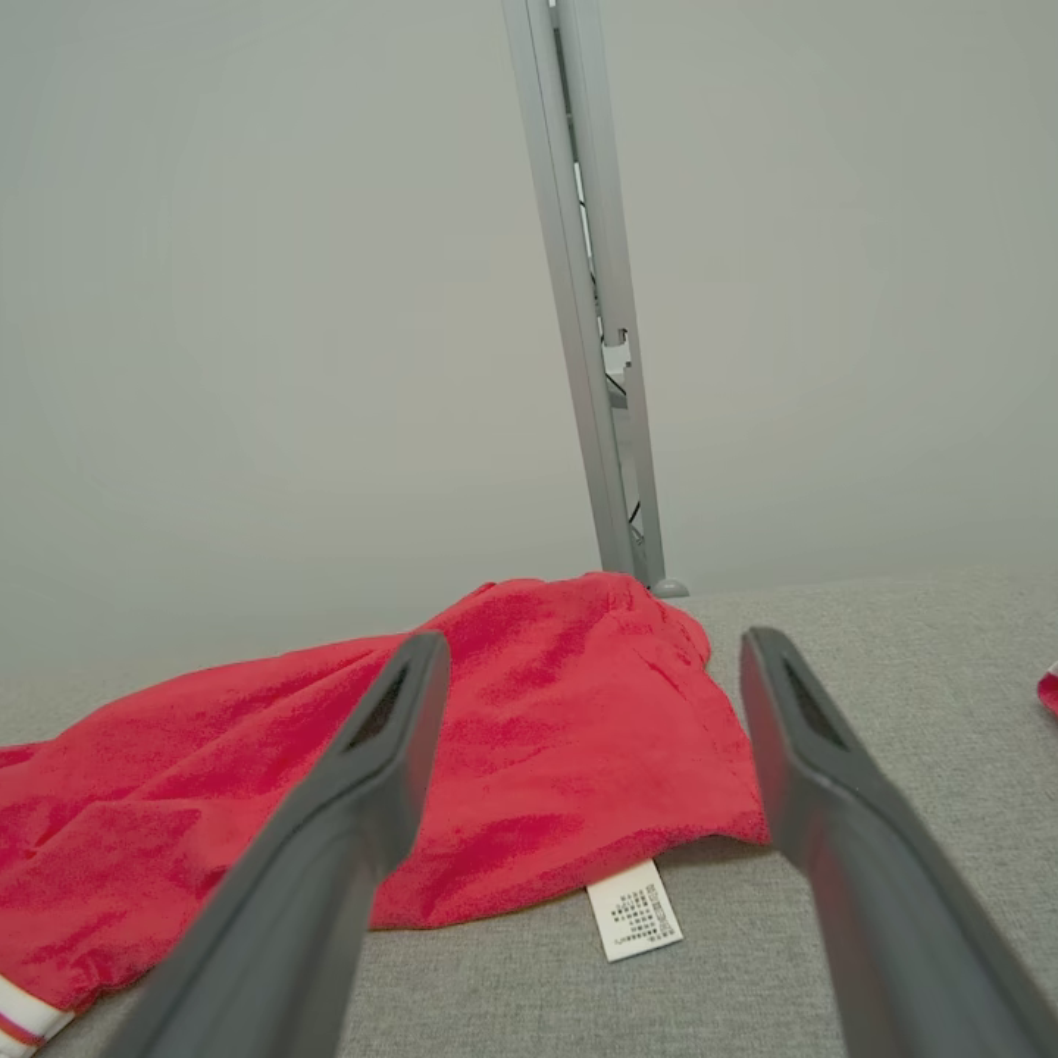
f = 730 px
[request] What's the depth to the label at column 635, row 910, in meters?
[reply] About 0.235 m
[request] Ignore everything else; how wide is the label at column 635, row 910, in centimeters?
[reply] About 2.5 cm
